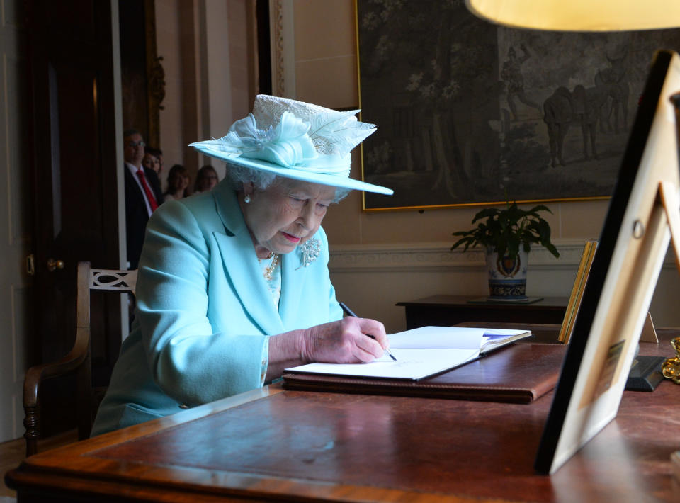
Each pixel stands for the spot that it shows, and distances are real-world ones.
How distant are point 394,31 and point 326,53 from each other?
0.52 meters

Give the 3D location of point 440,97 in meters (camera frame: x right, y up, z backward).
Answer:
(0.61, 0.92, -4.17)

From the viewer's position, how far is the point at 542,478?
71cm

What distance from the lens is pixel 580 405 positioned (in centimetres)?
73

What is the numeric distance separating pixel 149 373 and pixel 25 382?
70cm

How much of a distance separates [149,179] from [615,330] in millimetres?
6157

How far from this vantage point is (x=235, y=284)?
1726 mm

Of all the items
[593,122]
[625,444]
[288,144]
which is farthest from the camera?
[593,122]

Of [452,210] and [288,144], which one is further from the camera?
[452,210]

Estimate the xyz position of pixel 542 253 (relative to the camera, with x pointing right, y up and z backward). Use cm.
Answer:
(116, -1, -399)

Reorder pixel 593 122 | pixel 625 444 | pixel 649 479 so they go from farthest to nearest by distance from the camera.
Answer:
pixel 593 122, pixel 625 444, pixel 649 479

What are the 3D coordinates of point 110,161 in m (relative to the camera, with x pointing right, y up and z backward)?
(-1.60, 0.63, -4.84)

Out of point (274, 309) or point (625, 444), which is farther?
point (274, 309)

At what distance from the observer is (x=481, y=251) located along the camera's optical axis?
4.12 meters

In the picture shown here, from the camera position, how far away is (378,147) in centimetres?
436

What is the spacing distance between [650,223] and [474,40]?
3.60 meters

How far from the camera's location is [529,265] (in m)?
4.02

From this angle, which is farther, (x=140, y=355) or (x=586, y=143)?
(x=586, y=143)

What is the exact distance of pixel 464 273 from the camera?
4199 millimetres

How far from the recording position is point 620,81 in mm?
3758

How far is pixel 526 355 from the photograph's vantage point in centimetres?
151

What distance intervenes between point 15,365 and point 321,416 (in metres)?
4.01

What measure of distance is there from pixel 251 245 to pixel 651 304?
2723mm
